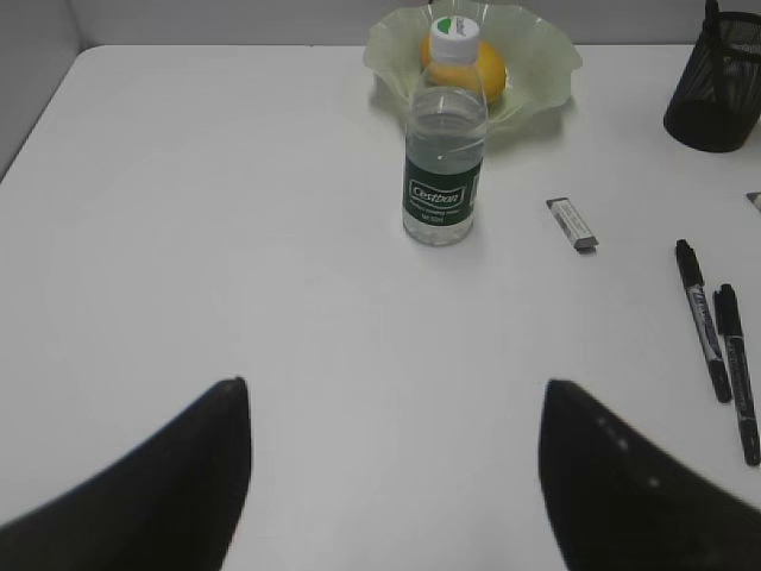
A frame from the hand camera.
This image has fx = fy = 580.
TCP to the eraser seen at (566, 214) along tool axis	0.376 m
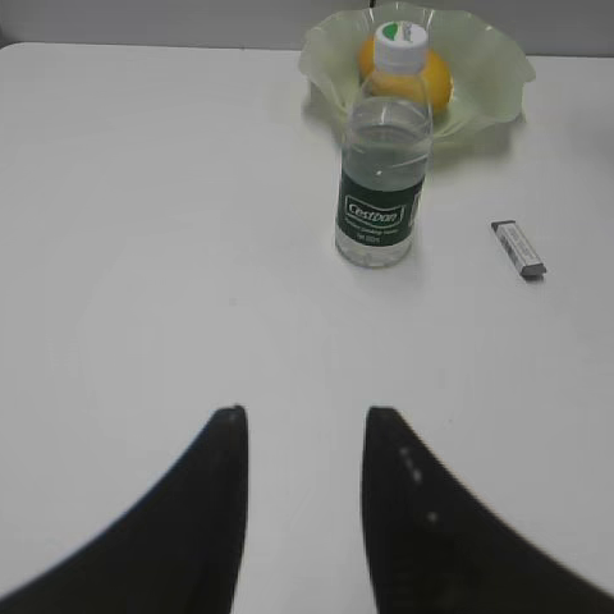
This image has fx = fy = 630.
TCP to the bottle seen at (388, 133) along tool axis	0.303 m
